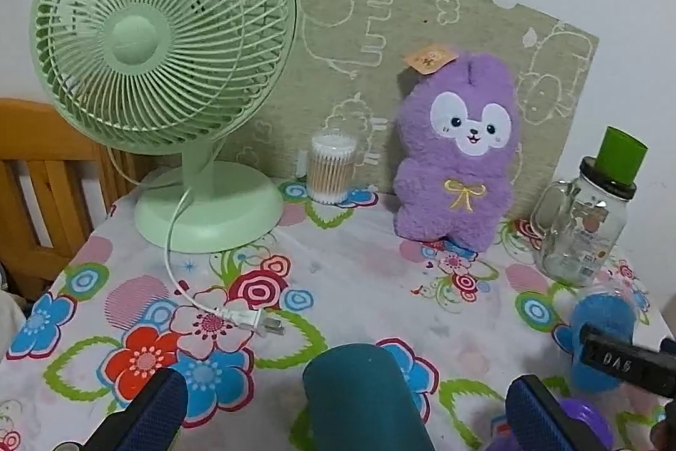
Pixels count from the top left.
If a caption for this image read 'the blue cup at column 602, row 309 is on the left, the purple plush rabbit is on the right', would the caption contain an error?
Yes.
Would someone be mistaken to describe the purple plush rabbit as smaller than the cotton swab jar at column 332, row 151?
Yes.
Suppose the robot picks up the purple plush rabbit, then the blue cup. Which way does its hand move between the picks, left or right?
Right.
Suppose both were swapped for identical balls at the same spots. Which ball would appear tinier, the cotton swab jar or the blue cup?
The cotton swab jar.
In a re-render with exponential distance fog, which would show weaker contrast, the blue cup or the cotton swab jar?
The cotton swab jar.
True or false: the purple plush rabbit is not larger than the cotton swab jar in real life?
False.
